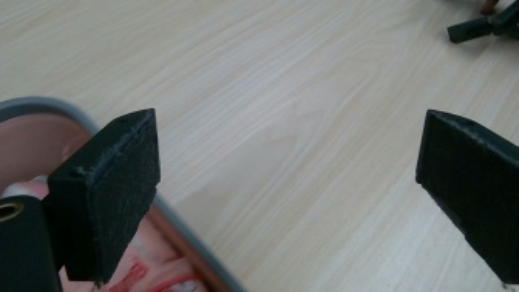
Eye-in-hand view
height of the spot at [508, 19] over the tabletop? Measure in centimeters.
It's 4.8 cm up.
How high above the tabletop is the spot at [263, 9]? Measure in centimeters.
It's 0.0 cm up.
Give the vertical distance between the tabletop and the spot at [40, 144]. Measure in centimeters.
It's 4.4 cm up.
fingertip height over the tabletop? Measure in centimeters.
I'd estimate 16.0 cm.
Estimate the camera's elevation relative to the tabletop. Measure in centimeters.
It's 25.7 cm up.
